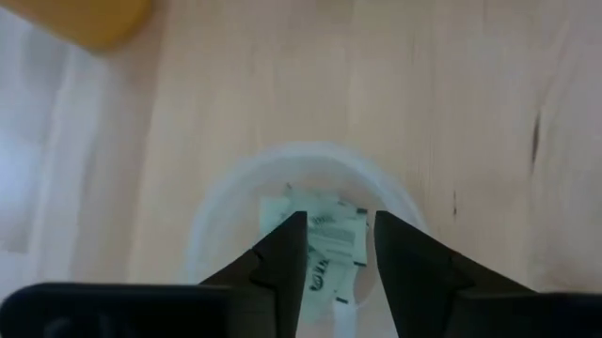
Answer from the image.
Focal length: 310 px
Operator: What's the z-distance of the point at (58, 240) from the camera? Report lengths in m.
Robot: 0.22
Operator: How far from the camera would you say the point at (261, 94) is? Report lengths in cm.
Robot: 20
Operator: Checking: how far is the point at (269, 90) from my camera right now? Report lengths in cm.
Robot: 20
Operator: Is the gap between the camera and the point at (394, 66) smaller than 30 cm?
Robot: yes
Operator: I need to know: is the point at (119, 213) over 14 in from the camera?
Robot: no
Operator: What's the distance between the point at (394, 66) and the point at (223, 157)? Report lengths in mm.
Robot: 122
